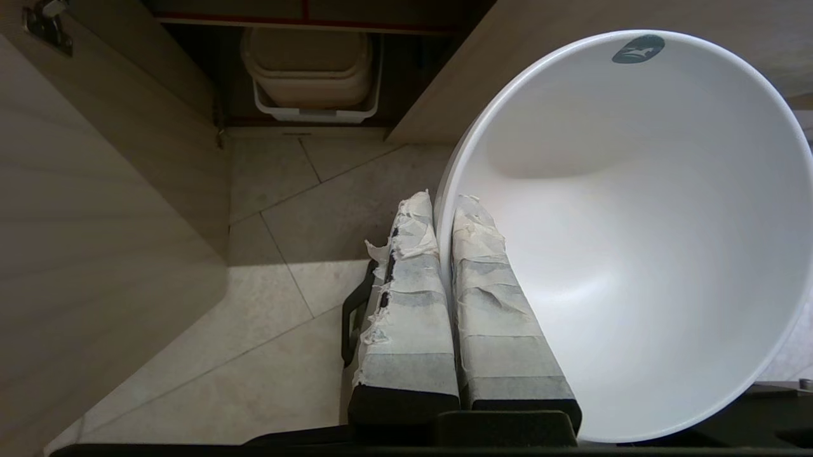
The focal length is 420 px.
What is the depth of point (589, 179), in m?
0.172
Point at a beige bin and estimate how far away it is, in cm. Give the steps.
Location: (309, 65)
Edges: (245, 66), (371, 72)
Span in pixels = sqrt((371 - 245)**2 + (72 - 66)**2) = 126 px
Real span ~ 22.8 cm
Distance = focal length * real span / span in pixels = 420 * 22.8 / 126 = 76.0 cm
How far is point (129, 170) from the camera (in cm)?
52.3
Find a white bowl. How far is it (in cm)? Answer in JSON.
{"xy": [631, 164], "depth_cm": 16.4}
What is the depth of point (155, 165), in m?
0.609
